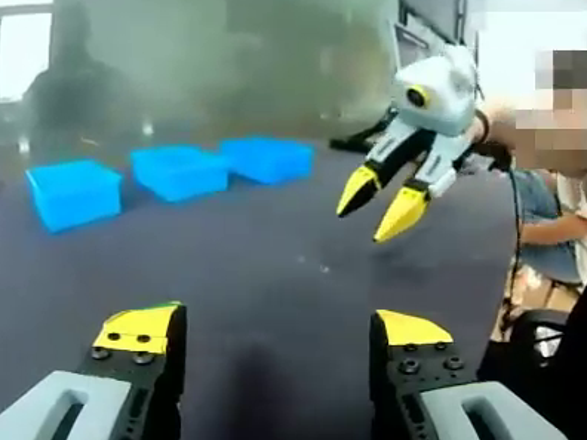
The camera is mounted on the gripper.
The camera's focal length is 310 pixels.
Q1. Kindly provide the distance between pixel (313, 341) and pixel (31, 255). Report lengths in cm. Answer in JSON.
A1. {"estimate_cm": 30.3}

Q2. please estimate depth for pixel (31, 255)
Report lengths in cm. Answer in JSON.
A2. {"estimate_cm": 25.5}

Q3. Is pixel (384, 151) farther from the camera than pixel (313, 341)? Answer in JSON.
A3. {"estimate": true}

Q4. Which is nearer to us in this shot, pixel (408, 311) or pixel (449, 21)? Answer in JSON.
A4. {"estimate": "pixel (408, 311)"}

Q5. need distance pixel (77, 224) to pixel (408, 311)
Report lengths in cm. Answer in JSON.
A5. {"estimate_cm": 38.2}

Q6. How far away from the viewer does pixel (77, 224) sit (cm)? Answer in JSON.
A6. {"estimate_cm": 33.1}

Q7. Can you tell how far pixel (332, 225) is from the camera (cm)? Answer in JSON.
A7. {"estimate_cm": 39.9}

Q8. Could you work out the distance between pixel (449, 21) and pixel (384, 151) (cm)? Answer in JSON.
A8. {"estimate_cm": 104.1}

